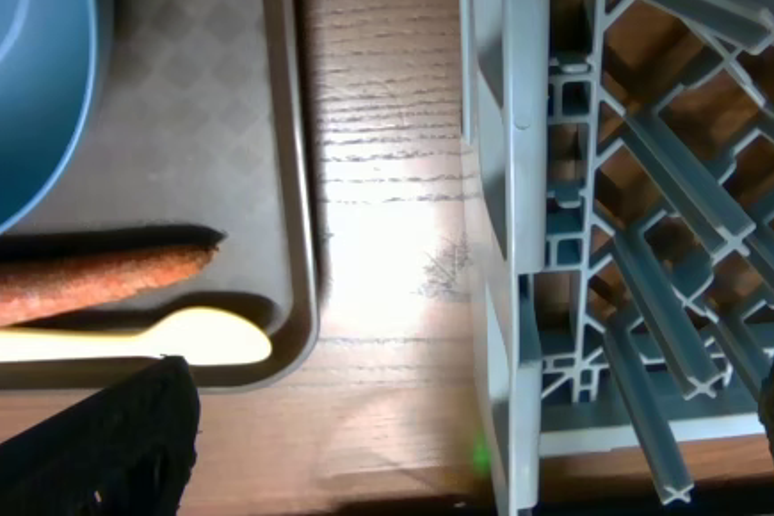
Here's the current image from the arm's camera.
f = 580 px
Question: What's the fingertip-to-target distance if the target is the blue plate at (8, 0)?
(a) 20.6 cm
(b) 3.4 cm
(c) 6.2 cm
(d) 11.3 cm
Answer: a

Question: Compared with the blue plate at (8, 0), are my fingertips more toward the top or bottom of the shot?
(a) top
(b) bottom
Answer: b

